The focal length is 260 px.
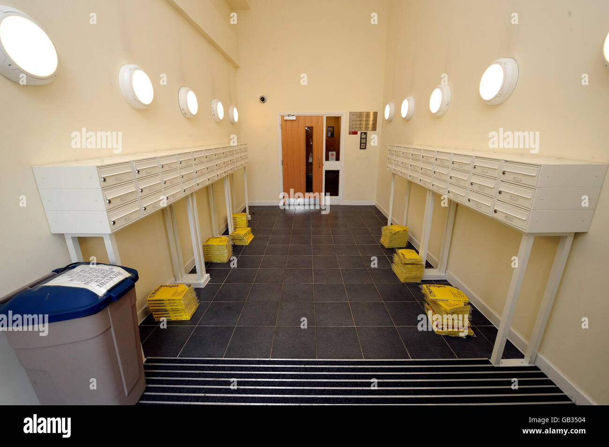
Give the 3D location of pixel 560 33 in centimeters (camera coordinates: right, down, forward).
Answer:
(167, -124, 172)

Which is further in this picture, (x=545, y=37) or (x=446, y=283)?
(x=446, y=283)

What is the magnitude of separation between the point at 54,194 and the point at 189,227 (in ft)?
6.61

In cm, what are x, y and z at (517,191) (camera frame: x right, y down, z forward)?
(135, -20, 167)

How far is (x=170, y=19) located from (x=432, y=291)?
400 centimetres

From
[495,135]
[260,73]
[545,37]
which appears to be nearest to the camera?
[545,37]

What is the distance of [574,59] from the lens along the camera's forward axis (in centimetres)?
164

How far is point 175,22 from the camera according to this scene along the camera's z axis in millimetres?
3018

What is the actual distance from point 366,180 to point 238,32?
427 cm

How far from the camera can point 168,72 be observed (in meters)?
2.88

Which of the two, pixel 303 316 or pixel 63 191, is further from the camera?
pixel 303 316

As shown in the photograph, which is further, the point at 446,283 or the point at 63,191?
the point at 446,283

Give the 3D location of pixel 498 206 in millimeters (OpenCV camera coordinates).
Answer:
(1351, -116, 1833)

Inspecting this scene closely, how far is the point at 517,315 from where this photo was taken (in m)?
2.19

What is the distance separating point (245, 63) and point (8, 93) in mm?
5250

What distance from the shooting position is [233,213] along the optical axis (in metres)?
4.98

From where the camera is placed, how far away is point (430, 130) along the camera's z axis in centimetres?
351

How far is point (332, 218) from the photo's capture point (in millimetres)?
5570

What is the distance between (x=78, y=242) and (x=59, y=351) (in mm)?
796

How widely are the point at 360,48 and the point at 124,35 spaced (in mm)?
4893

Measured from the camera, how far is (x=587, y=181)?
154 cm

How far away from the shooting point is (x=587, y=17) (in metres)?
1.56
